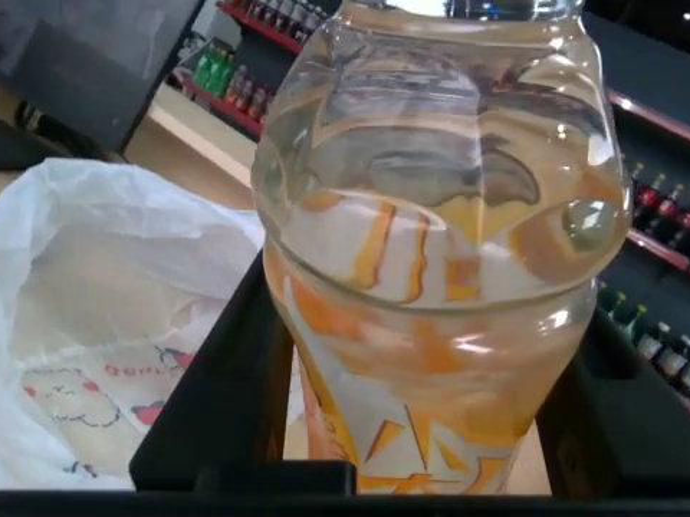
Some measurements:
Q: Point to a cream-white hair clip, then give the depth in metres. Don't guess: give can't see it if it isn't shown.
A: can't see it
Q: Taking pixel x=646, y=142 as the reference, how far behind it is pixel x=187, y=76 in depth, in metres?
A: ~0.433 m
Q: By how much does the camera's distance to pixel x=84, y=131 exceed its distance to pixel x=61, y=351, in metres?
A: ~0.206 m
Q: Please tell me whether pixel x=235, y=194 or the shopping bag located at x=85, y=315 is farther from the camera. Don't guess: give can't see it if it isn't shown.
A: pixel x=235, y=194
